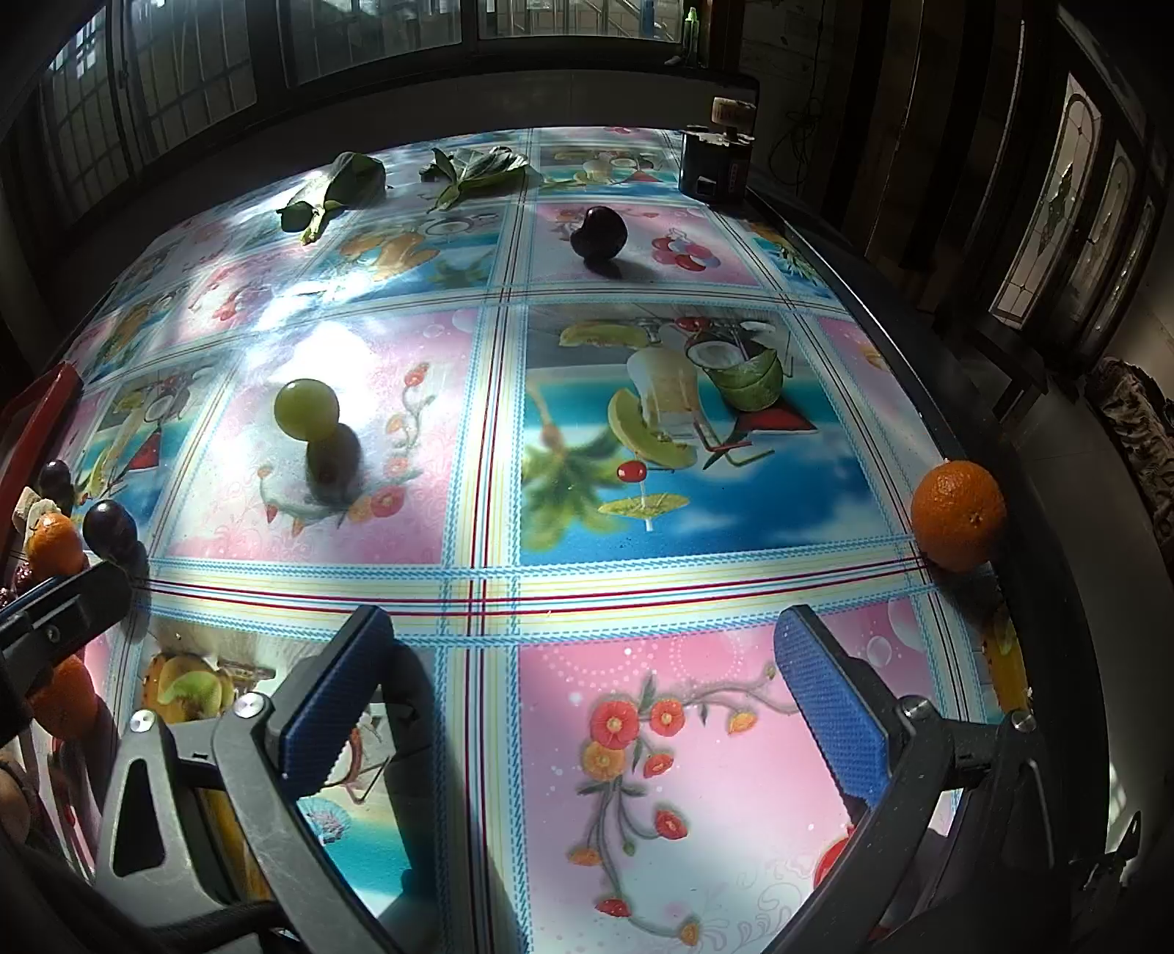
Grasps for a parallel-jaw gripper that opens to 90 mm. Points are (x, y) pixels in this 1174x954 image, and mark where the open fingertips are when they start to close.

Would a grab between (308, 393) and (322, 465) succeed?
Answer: Yes

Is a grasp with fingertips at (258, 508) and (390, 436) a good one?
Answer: No

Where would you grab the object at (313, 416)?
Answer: [[256, 453], [378, 395]]

